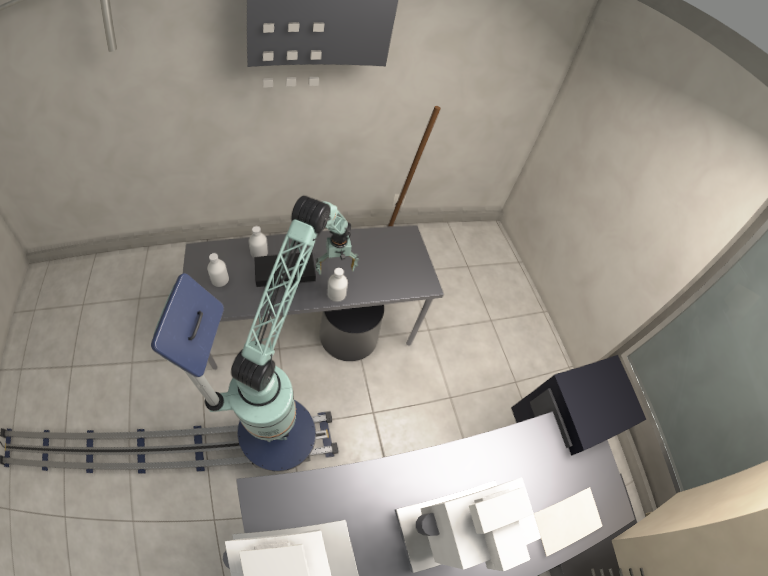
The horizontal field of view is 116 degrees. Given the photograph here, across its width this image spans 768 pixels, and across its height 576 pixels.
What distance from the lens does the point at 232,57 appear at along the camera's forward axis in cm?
202.8

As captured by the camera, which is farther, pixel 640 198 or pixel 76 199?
pixel 76 199

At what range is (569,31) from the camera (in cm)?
228.1

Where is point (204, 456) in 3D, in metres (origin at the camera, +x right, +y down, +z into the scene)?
(-1.208, 1.134, 2.183)

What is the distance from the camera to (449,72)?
2.500m

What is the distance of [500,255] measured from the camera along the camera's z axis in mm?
3720

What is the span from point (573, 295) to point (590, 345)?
0.463m

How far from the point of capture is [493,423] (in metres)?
2.669

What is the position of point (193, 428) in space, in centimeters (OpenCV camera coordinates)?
(-131.5, 97.0, 226.7)

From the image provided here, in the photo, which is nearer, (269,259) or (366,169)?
(269,259)

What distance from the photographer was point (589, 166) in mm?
2632

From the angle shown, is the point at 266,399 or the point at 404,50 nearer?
the point at 266,399

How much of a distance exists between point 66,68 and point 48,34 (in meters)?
0.298

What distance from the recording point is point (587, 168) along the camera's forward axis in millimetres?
2658

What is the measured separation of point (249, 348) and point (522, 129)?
117.49 inches

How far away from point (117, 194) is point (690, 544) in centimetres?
443.3

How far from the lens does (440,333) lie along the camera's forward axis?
306.8 centimetres

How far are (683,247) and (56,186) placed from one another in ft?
15.511

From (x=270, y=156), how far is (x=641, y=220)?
2824 mm

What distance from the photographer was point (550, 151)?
3.057 metres

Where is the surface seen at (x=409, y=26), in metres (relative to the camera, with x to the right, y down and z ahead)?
(0.172, -1.767, 2.138)

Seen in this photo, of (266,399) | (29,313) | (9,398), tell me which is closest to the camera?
(266,399)

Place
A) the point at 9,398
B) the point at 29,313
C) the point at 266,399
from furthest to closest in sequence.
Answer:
the point at 29,313 > the point at 9,398 > the point at 266,399
